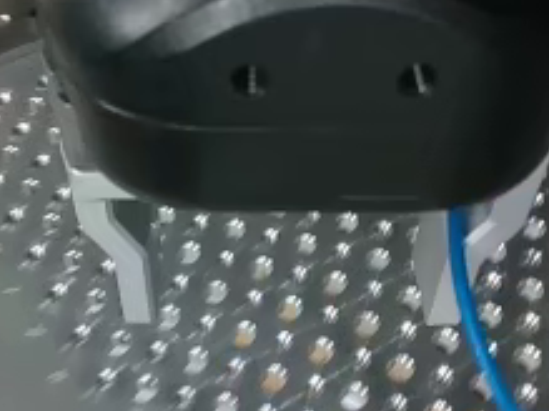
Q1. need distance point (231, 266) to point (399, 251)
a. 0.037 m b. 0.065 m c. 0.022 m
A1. b

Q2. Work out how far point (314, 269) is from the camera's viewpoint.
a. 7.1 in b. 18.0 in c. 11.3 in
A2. c

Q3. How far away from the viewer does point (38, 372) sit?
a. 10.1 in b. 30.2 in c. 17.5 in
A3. a

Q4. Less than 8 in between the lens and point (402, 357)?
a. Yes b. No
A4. b

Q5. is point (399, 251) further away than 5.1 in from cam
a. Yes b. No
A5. a

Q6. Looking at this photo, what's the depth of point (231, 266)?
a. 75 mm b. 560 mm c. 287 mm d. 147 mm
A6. c

